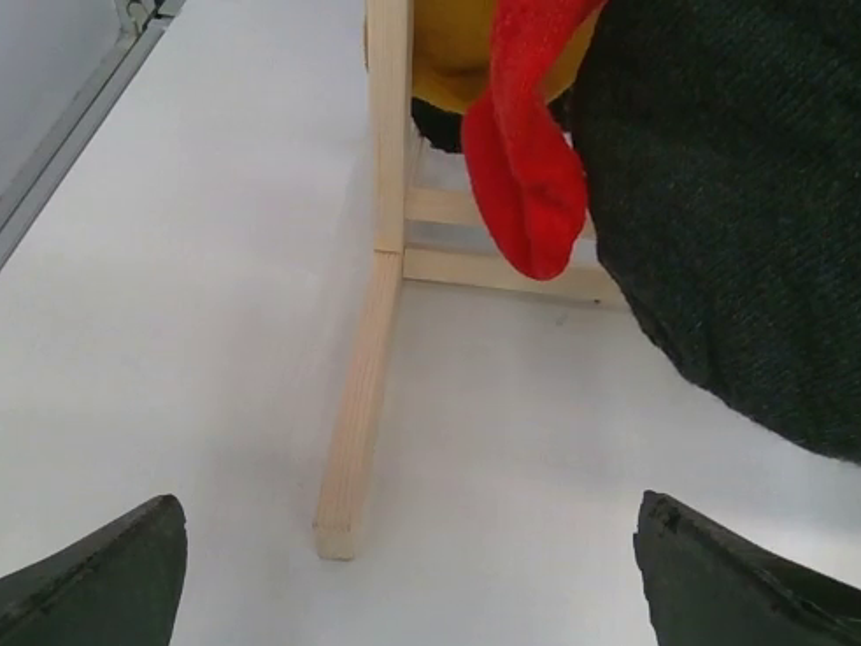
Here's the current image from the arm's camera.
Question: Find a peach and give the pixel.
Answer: This photo doesn't show any peach.

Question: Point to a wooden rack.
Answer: <365, 351>

